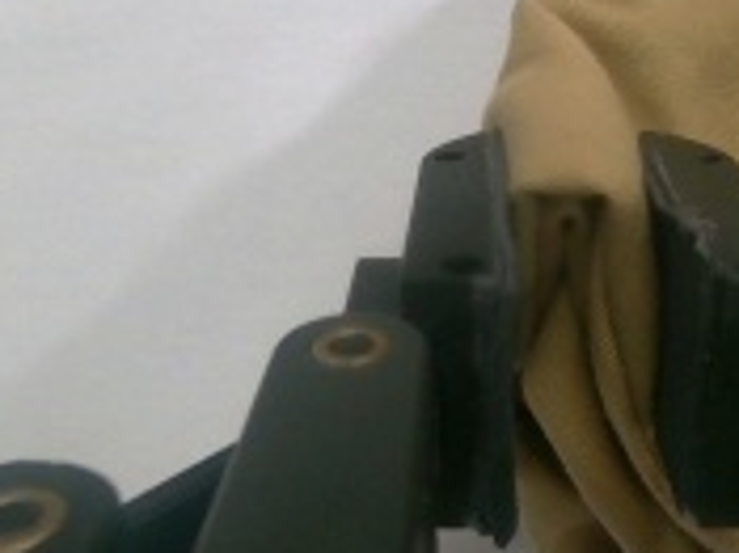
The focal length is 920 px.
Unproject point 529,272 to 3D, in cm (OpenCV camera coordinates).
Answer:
(1.7, 0.0, 9.6)

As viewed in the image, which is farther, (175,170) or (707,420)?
(175,170)

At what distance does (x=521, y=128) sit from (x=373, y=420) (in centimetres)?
4.5

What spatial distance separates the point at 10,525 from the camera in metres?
0.063

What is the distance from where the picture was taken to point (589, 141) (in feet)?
0.312

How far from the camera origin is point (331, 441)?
0.065m

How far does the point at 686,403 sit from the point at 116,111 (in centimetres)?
11.3

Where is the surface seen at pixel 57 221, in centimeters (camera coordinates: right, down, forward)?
(-4.8, -0.8, 15.1)

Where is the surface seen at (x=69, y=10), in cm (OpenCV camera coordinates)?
(-5.1, -4.6, 16.8)

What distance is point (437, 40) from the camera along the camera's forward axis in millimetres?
171

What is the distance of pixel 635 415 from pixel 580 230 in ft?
0.065

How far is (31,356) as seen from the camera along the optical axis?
0.465 feet

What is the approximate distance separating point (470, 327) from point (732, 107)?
0.064 m

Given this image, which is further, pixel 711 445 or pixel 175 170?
pixel 175 170

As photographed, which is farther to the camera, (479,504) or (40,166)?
(40,166)

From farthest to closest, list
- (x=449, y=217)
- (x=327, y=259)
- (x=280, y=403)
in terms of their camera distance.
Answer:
(x=327, y=259) > (x=449, y=217) > (x=280, y=403)

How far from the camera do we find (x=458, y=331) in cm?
8.1

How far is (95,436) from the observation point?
0.450 ft

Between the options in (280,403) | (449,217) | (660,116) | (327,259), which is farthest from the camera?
(327,259)

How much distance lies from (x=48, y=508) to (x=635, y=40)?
0.282 feet

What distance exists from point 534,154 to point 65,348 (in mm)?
81

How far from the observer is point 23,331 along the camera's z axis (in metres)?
0.143

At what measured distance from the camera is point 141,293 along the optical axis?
0.147 m
